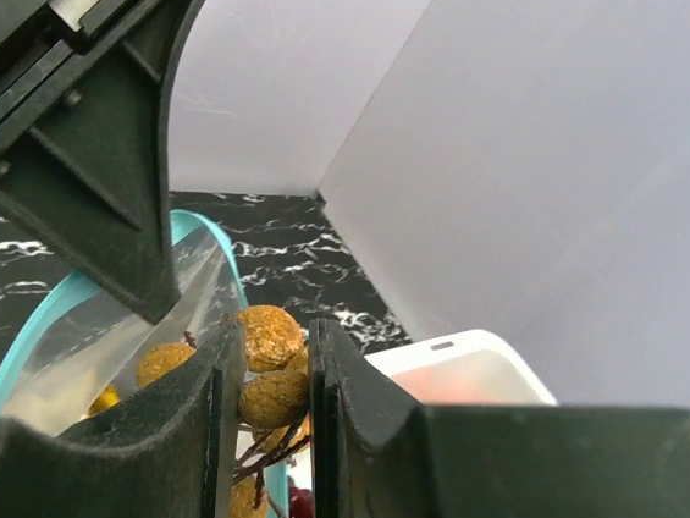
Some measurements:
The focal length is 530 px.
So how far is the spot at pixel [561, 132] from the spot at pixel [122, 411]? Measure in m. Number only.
0.643

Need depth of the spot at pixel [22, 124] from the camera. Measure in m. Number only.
0.139

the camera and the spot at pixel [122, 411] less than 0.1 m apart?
yep

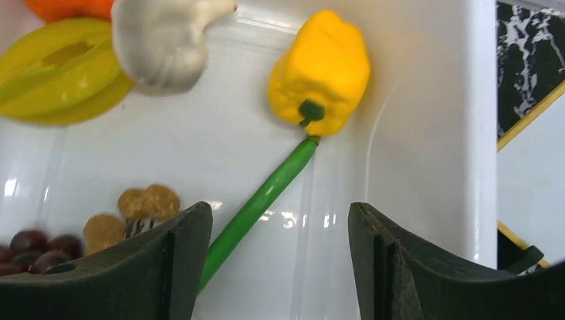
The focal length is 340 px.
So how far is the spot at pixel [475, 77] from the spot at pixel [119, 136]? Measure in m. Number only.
0.246

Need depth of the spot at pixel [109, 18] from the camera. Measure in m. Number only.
0.241

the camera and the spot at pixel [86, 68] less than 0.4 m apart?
yep

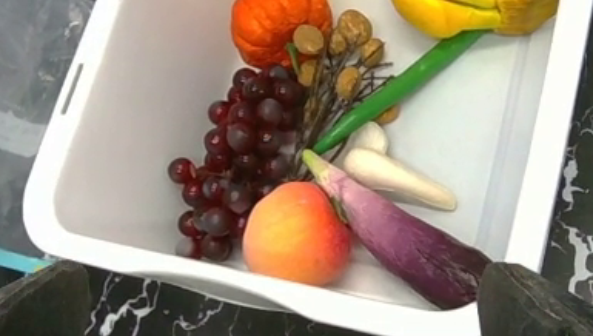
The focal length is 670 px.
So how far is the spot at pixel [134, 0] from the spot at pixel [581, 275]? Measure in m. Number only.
0.348

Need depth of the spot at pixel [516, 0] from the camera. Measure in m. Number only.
0.439

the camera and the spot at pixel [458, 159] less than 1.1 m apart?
yep

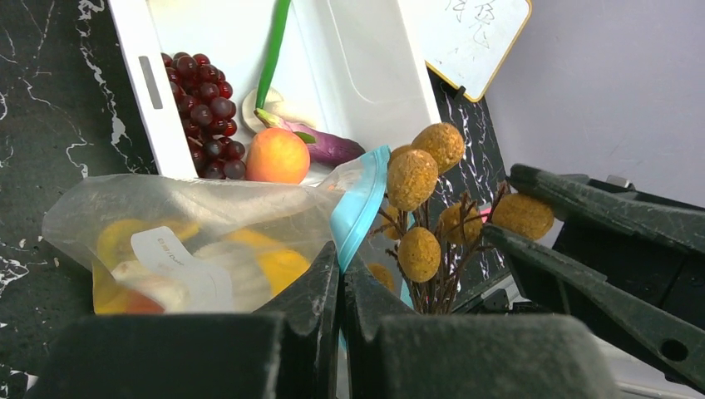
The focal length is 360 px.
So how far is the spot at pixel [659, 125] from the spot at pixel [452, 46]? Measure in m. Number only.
0.386

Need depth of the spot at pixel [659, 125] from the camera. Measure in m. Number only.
0.622

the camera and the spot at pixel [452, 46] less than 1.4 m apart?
yep

